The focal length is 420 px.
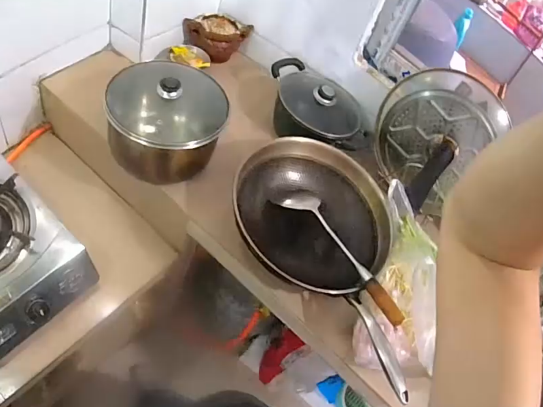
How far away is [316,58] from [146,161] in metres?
0.51

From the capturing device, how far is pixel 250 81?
3.343 feet

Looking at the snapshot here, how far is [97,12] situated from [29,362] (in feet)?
2.57

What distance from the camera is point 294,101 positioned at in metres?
0.92

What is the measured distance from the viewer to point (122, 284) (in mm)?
796

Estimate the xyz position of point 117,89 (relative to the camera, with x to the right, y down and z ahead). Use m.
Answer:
(-0.298, -0.231, 0.773)

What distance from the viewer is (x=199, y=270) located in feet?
3.51

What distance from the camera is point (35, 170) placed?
2.855 feet

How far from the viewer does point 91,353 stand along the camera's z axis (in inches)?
39.44

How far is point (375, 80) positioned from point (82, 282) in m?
0.77

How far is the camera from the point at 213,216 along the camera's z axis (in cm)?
84.1

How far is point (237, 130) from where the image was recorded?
935 mm

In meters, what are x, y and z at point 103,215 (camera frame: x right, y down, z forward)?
(-0.361, 0.025, 0.849)

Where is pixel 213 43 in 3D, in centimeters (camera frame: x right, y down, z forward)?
(-12.9, -40.0, 98.4)

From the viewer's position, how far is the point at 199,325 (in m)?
1.21
